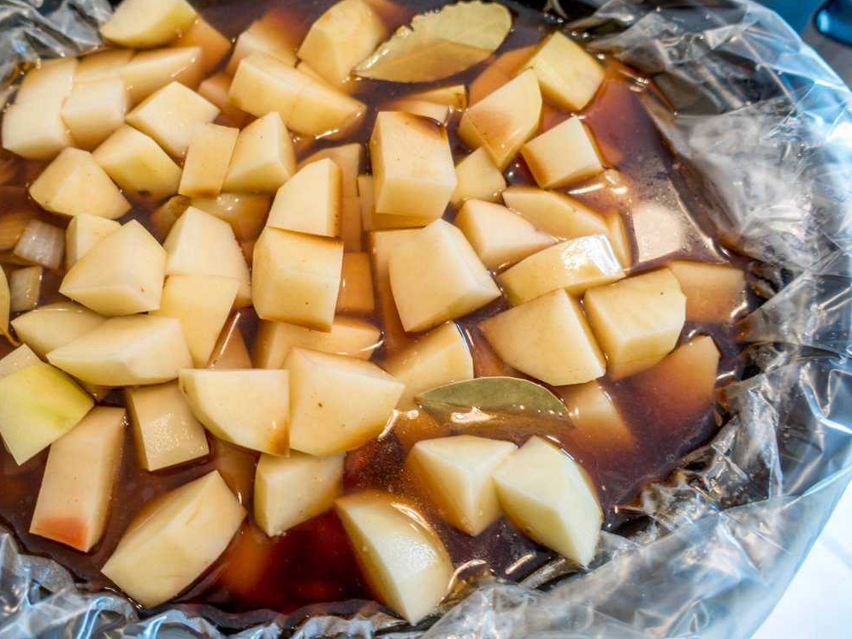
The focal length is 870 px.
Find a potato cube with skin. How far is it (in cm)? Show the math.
Pixel: (127, 352)
Edges: (48, 360), (186, 346)
Size in pixels = √((186 − 48)² + (360 − 346)²) = 139 px
Real size ≈ 4.2 cm
Depth = focal length × real size / size in pixels = 870 × 4.2 / 139 = 26.3 cm
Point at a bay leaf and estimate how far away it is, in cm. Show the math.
Pixel: (440, 43)
Edges: (357, 73), (509, 16)
Size in pixels = √((509 − 357)² + (73 − 16)²) = 162 px
Real size ≈ 6.0 cm
Depth = focal length × real size / size in pixels = 870 × 6.0 / 162 = 32.2 cm
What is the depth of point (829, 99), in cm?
28.6
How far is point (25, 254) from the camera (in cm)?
29.2
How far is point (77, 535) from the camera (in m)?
0.255
